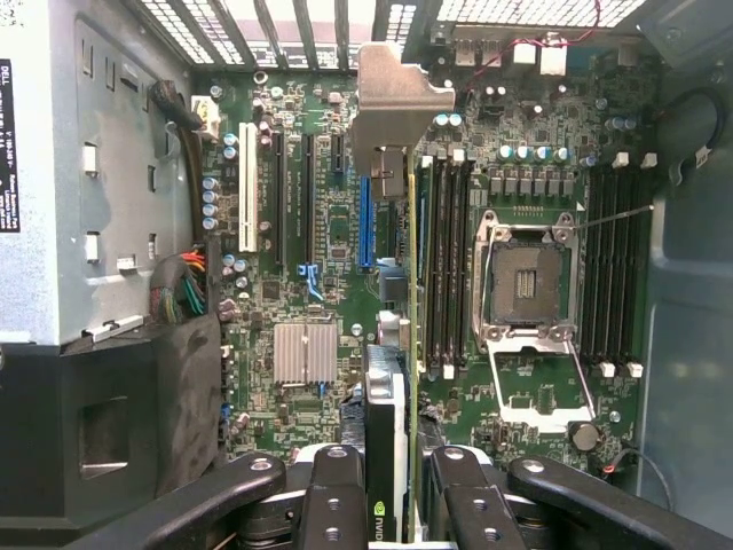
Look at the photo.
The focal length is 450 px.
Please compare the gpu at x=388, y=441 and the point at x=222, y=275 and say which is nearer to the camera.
gpu at x=388, y=441
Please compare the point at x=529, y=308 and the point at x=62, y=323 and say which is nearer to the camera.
point at x=62, y=323
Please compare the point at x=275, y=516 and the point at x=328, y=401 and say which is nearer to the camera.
point at x=275, y=516
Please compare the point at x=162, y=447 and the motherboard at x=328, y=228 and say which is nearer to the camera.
point at x=162, y=447
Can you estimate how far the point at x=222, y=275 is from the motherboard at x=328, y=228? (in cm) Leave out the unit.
8.0
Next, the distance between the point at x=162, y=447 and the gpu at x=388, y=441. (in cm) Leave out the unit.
14.3
